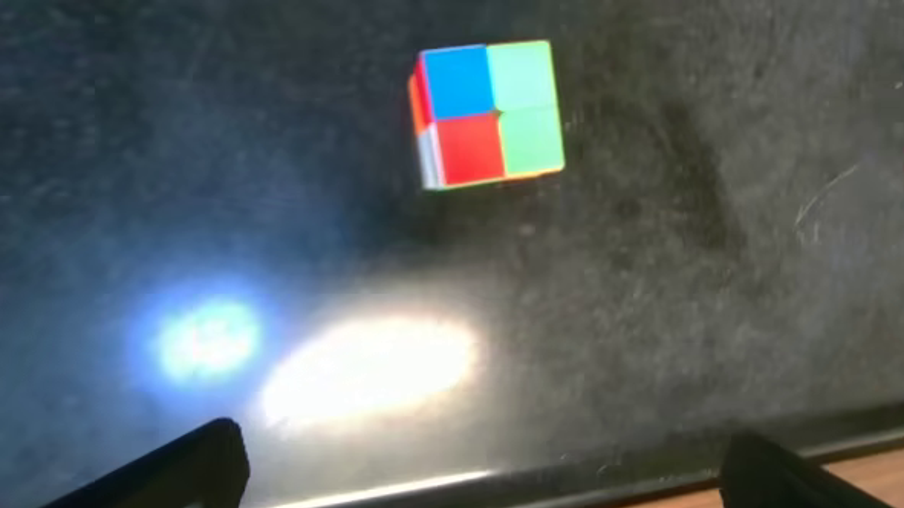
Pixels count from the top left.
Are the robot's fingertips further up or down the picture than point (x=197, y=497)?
In the picture, the robot's fingertips appear further up.
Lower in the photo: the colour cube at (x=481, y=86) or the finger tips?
In the photo, the finger tips appear lower than the colour cube at (x=481, y=86).
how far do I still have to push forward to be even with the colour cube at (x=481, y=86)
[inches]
Something like 5 in.
